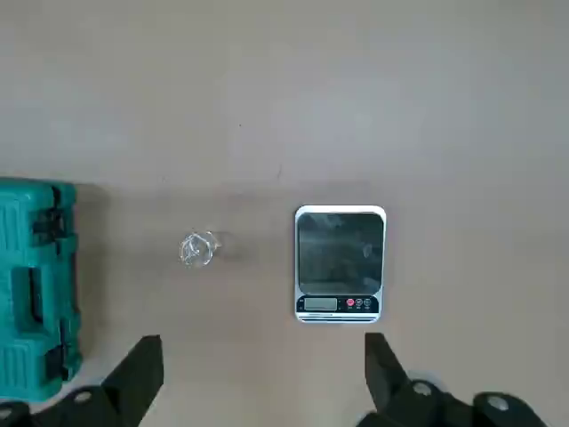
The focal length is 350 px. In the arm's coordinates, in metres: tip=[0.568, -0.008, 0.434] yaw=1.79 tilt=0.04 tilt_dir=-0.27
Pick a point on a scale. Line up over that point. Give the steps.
Scale: at (339, 239)
Spot straight below the gripper: (286, 208)
Offset right in the picture ≈ 0.084 m
Offset up in the picture ≈ -0.049 m
Picture right, in the arm's axes = (cos(yaw), sin(yaw)) = (cos(1.79), sin(1.79)) = (-0.217, 0.976)
Picture up, in the arm's axes = (-sin(yaw), cos(yaw)) = (-0.976, -0.217)
Move = offset right × picture right + offset up × picture up = 0.084 × (-0.217, 0.976) + (-0.049) × (-0.976, -0.217) = (0.030, 0.093) m
Target = tip + move = (0.568, -0.008) + (0.030, 0.093) = (0.598, 0.085) m
Length of the move = √(0.030² + 0.093²) = 0.098 m
Lined up already (within 0.02 m)? 0.098 ≥ 0.02, so no
